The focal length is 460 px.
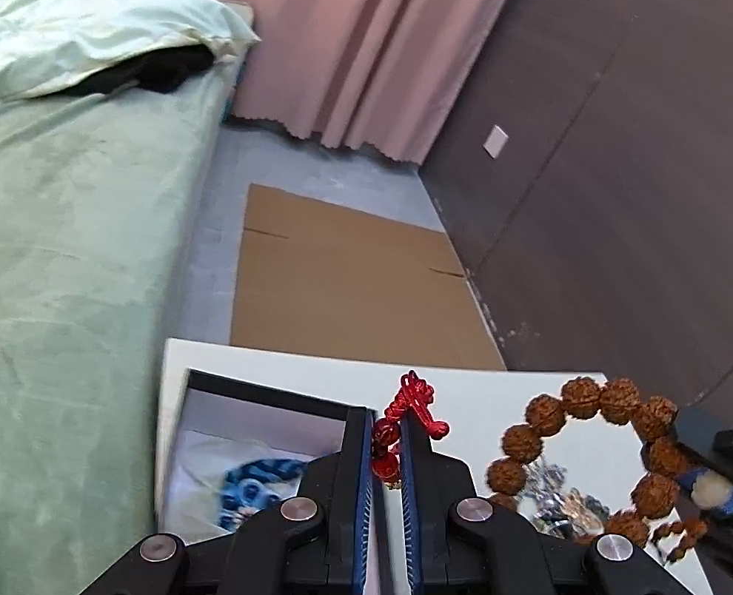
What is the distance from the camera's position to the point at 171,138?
0.50m

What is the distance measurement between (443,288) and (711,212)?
76.3 centimetres

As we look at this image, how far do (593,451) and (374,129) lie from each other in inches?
58.67

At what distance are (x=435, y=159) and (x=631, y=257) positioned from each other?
1.04 metres

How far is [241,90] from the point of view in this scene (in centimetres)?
143.2

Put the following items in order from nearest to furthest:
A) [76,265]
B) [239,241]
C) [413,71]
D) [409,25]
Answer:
1. [76,265]
2. [239,241]
3. [409,25]
4. [413,71]

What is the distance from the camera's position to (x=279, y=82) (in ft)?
4.71

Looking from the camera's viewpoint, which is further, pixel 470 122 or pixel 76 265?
pixel 470 122

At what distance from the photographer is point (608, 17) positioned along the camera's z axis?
35.94 inches

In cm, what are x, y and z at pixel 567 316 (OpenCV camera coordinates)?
(45.5, 4.2, 96.4)

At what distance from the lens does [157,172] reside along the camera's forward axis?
17.06 inches

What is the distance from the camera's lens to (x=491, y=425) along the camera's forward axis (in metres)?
0.35

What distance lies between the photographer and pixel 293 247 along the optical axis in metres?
1.16

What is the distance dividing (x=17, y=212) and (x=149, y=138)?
0.689 ft

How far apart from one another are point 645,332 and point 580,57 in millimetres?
767

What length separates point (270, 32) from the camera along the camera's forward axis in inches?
51.38

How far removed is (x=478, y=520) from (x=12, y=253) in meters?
0.37

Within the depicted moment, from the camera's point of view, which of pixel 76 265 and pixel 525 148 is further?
pixel 525 148

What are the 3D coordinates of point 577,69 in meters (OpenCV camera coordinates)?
(0.562, -0.617, 1.025)

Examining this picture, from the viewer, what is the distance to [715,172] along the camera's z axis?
640 mm

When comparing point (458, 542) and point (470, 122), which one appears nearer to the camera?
point (458, 542)

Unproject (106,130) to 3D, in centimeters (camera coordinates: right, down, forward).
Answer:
(-30.9, -19.7, 45.0)

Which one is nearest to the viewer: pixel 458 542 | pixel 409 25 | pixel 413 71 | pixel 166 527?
pixel 458 542
